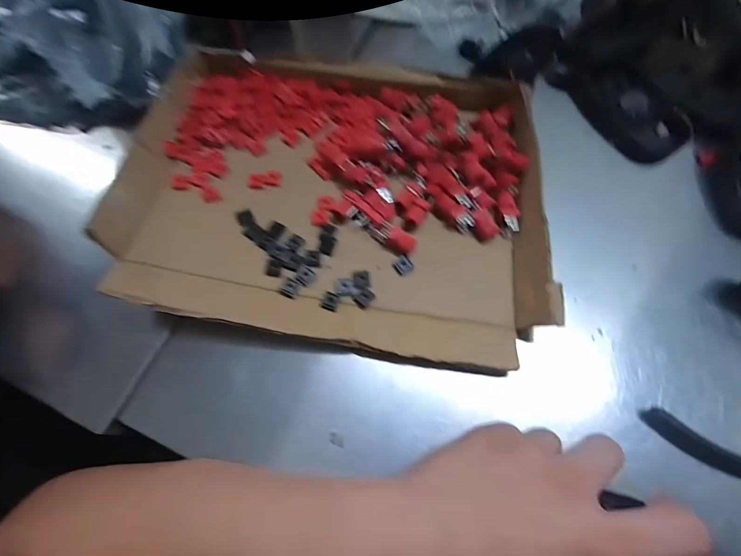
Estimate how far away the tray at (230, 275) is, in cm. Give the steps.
Edge pixels: (86, 224), (563, 290)
Real span ≈ 40.4 cm
Span in the image = √((563 - 86)² + (290 - 224)²) = 482 px
Focal length ≈ 370 px
Depth = focal length · real span / span in the image = 370 · 40.4 / 482 = 31.0 cm
